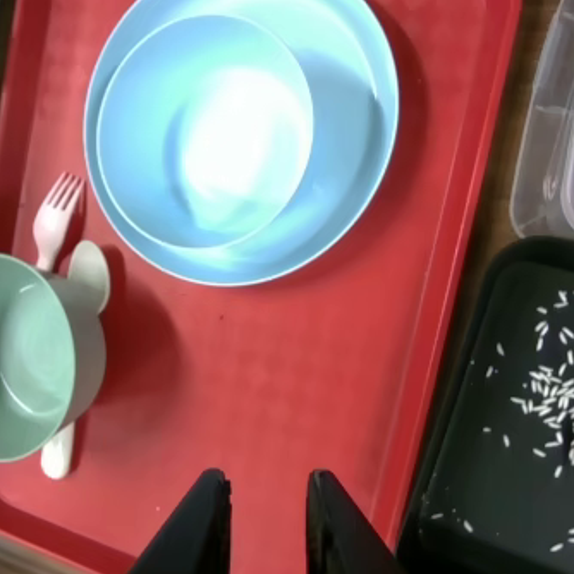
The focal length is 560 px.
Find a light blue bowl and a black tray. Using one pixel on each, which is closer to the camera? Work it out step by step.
Light blue bowl: at (205, 129), depth: about 32.9 cm
Black tray: at (487, 483), depth: about 29.2 cm
Comparison: 29.2 < 32.9
Closer: black tray
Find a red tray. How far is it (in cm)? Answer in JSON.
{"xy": [268, 384], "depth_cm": 32.6}
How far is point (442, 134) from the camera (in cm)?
29.3
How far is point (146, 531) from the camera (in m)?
0.352
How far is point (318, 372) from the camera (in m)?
0.317
